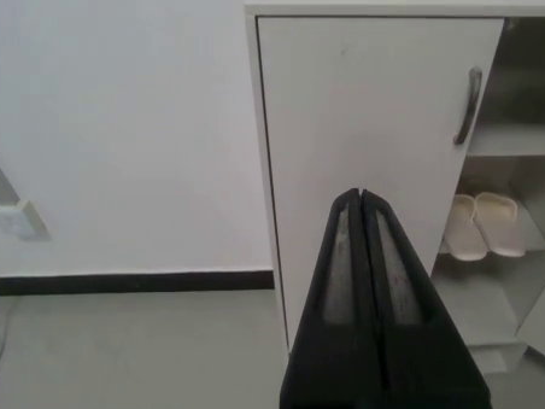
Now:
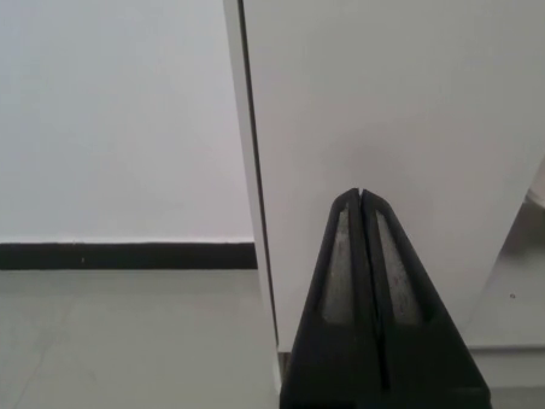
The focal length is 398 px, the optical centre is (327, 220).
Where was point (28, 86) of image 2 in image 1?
[113, 172]
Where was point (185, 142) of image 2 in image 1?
[219, 205]
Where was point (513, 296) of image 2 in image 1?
[453, 309]
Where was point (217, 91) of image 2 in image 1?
[244, 173]
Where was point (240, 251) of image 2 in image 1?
[261, 277]
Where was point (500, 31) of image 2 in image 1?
[407, 188]
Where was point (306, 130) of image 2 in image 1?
[308, 233]
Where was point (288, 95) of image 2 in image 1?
[299, 218]
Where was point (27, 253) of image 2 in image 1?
[97, 282]
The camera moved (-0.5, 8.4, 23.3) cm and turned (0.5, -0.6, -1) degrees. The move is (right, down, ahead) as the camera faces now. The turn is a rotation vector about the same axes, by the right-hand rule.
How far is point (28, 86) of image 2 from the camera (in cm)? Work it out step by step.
Match in image 1: (113, 172)
Lens distortion: small
Corrected for the turn = (113, 172) rotated by (-0.5, 0.6, 1) degrees = (119, 172)
Parallax in x = 119 - 28 = 91 px
Pixels from centre = 119 - 327 = -208 px
Depth = (focal length × move right - pixels from centre × move ahead) / parallax = (398 × (-0.5) - (-208) × 23.3) / 91 = (-199 - (-4846.4)) / 91 = 4647.4 / 91 = 51.1 cm
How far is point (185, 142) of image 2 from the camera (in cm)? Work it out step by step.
Match in image 1: (219, 205)
Lens distortion: small
Corrected for the turn = (219, 205) rotated by (-0.5, 0.6, 1) degrees = (224, 207)
Parallax in y = 207 - 142 = 65 px
Pixels from centre = 207 - 220 = -13 px
Depth = (focal length × move down - pixels from centre × move ahead) / parallax = (398 × 8.4 - (-13) × 23.3) / 65 = (3343.2 - (-302.9)) / 65 = 3646.1 / 65 = 56.1 cm
